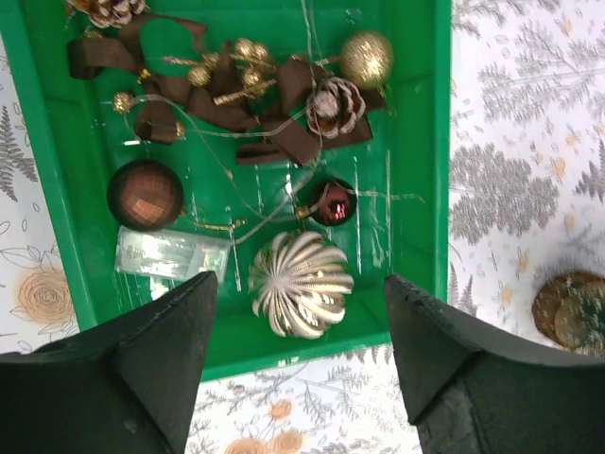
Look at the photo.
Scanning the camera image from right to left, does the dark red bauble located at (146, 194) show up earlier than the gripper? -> no
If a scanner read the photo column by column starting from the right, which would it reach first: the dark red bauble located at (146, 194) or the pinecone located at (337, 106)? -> the pinecone
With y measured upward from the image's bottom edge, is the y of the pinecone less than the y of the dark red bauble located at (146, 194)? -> no
